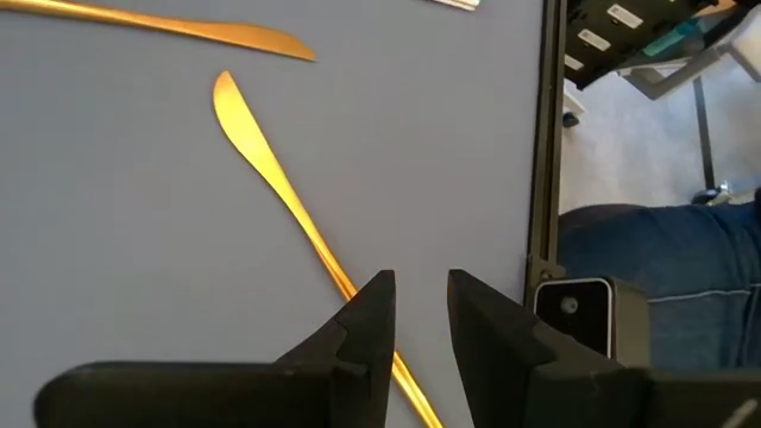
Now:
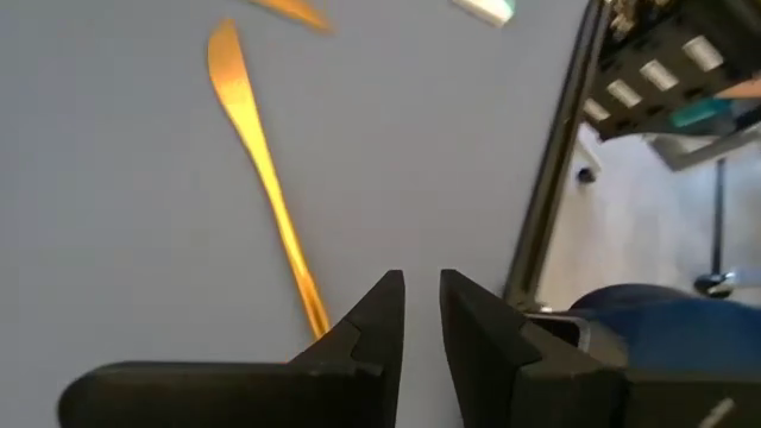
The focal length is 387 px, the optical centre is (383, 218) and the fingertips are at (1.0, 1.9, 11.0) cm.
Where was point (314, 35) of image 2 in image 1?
[304, 66]
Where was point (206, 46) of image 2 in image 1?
[212, 103]
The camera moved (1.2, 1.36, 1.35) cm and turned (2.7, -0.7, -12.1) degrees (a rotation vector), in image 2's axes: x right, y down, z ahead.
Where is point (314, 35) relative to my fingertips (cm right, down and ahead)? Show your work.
Match in image 1: (304, 66)
Lens distortion: small
With the camera's turn undone = (304, 66) rotated by (-2.7, 0.7, 12.1) degrees = (341, 74)
Parallax in y = 74 − 35 = 39 px
Pixels from centre = 74 − 218 = -144 px
Depth = (focal length × move down − pixels from centre × move ahead) ÷ parallax = (387 × 1.36 − (-144) × 1.35) ÷ 39 = (526.32 − (-194.4)) ÷ 39 = 720.72 ÷ 39 = 18.5 cm
Right of the camera = (x − centre x) × depth ÷ focal length = (314 − 383) × 18.5 ÷ 387 = -3.3 cm
Down from the camera = (y − centre y) × depth ÷ focal length = (35 − 218) × 18.5 ÷ 387 = -8.7 cm
From the fingertips = (right, down, depth) − fingertips = (-3.3, -8.7, 18.5) − (1.0, 1.9, 11.0) = (-4.3, -10.6, 7.5) cm
If I closed now, would that point be between the fingertips? no
